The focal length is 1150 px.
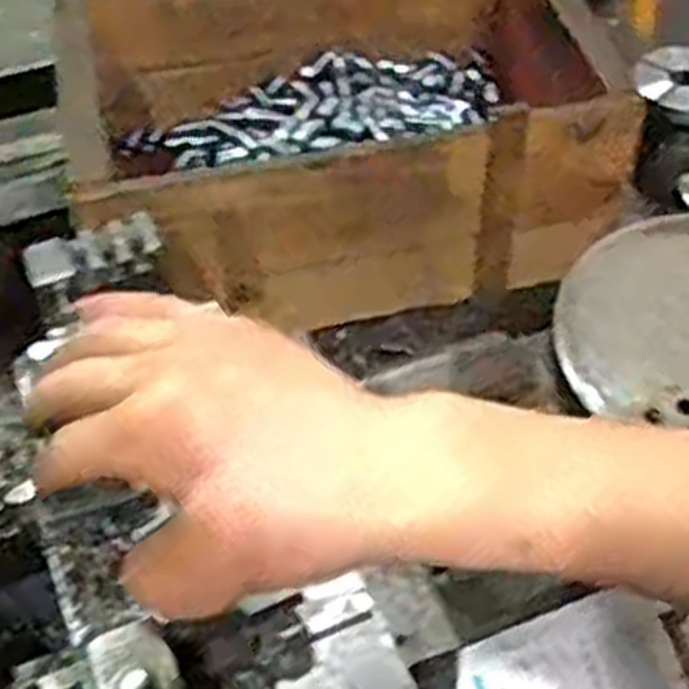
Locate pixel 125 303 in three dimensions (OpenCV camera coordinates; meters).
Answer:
(-0.074, -0.014, 0.391)

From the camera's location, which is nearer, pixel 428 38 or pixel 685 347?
pixel 685 347

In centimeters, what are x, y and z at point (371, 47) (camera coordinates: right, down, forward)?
(2.1, -23.5, 89.8)

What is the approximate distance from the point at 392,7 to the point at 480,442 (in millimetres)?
612

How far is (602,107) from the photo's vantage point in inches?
28.19

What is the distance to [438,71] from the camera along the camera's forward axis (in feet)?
2.96

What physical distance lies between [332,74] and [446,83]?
91 mm

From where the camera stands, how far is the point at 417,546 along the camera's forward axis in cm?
33.9

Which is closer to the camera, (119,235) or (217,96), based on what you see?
(119,235)

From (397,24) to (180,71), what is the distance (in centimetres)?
17.5

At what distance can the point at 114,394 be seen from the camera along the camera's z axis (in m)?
0.37

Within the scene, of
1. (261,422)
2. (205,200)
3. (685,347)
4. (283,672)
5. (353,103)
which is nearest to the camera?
(261,422)

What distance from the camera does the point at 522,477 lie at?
0.34 m

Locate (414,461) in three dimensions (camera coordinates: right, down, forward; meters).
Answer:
(0.021, 0.035, 0.342)

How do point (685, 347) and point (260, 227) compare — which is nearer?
point (685, 347)

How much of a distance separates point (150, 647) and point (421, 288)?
16.99 inches

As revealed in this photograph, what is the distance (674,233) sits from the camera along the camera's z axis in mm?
655

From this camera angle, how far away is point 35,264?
0.60 metres

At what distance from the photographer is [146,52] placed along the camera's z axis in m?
0.88

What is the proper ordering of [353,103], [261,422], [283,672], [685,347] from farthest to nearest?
[353,103] → [685,347] → [283,672] → [261,422]

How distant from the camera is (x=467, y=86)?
0.90 meters

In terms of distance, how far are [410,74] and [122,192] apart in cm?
32.7

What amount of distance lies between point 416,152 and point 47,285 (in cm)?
23.7
